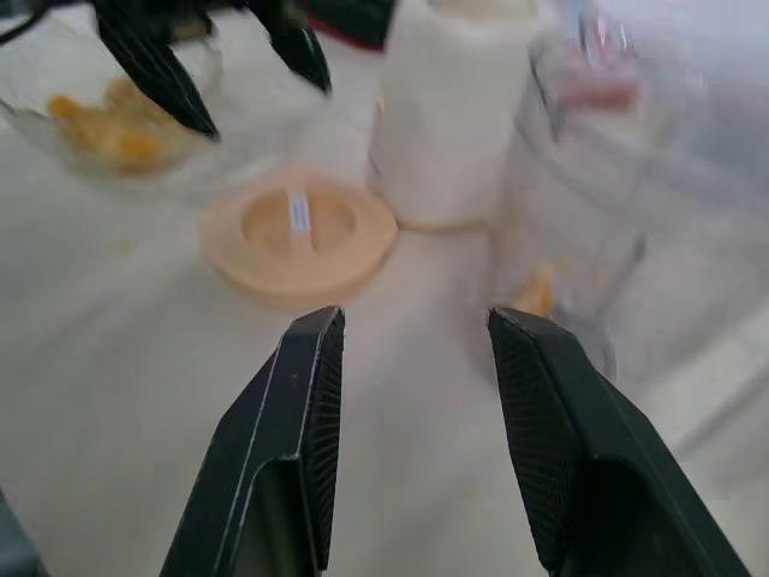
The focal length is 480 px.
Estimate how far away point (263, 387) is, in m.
0.067
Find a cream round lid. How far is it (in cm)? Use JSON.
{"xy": [300, 237], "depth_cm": 32.4}
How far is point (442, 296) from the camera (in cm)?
32.7
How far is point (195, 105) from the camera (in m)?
0.213
